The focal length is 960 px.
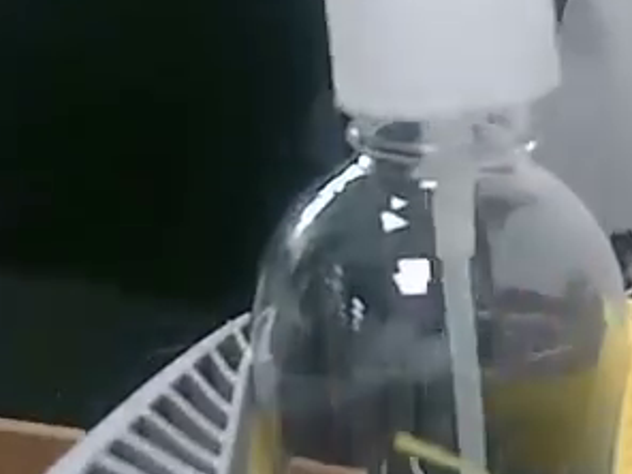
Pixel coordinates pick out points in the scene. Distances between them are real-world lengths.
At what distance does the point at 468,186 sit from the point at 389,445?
0.030 m

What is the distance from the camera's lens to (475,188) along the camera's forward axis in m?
0.104

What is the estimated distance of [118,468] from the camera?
0.100 m

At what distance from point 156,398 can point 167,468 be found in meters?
0.011

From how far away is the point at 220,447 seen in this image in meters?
0.107

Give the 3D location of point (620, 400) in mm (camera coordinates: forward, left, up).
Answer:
(111, -36, -19)

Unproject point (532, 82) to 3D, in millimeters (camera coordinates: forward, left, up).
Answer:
(102, -23, 17)

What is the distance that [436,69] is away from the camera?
0.325 feet

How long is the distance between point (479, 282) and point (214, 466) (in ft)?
0.109

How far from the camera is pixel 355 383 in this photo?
0.352 feet

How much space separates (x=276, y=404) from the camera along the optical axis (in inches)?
4.52

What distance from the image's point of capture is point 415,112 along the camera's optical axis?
0.101 meters

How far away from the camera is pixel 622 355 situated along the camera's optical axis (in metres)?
0.111

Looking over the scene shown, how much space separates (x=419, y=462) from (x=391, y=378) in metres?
0.010

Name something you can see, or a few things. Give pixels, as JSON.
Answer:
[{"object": "clear bottle", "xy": [430, 385]}]
